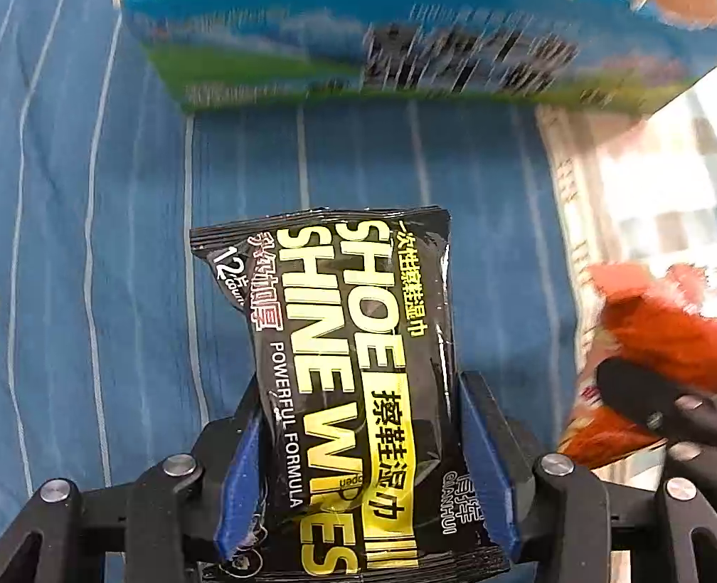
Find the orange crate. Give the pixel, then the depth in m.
No orange crate visible
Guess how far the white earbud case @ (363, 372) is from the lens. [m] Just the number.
Not in view
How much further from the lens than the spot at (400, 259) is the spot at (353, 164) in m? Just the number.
0.149
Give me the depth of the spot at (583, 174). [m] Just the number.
0.268
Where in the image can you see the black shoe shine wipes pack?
(355, 395)
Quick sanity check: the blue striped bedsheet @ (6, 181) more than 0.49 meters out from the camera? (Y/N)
N
